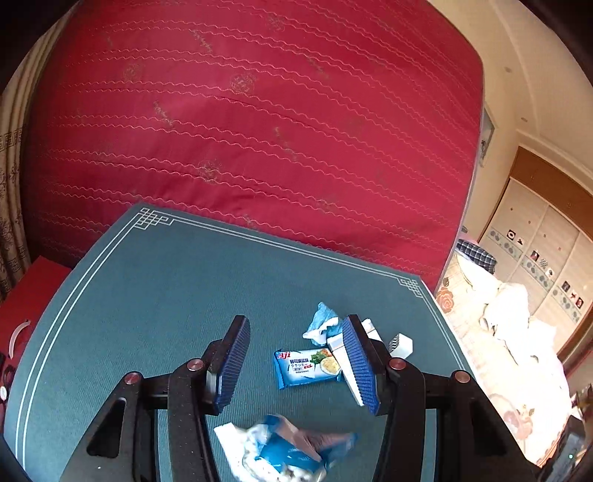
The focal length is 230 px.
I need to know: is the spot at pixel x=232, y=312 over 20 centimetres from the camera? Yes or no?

yes

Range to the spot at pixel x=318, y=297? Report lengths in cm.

I'd say 40.2 centimetres.

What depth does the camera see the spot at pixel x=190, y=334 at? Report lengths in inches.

About 9.9 inches from the camera.

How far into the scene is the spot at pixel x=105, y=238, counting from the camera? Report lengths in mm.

Close to 295 millimetres.

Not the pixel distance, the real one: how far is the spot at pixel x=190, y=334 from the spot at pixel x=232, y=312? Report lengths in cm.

About 7.2 centimetres, straight-line.

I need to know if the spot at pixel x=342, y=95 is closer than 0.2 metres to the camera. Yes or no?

no

